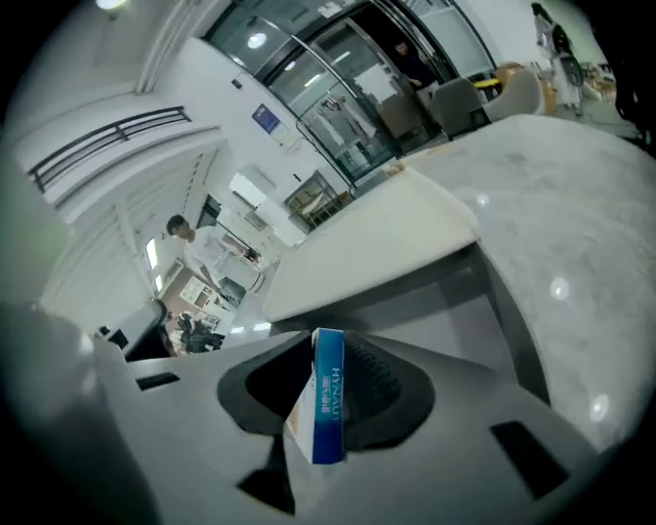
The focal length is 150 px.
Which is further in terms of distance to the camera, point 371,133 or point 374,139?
point 374,139

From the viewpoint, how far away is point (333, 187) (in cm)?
255.8

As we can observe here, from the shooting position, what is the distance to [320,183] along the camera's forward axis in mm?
2259

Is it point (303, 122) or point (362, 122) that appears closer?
point (362, 122)

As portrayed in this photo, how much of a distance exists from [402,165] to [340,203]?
7.354ft

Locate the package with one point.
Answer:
[326, 400]

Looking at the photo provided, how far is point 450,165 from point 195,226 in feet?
19.121

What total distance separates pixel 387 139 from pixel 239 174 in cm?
246.7

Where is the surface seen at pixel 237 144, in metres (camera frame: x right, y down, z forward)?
(-1.580, -1.985, 2.125)

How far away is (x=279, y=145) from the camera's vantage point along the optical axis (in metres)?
2.133

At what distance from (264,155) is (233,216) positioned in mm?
1329

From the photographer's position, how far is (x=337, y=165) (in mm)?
2465

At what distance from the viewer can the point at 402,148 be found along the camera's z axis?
83.52 inches

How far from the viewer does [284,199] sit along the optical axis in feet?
8.482

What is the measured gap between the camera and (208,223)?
3964 mm

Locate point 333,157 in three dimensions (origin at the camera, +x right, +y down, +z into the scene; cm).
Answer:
(9.8, -173.6, 241.4)

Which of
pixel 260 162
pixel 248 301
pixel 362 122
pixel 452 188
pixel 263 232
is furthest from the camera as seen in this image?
pixel 263 232

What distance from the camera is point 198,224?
403.5 centimetres
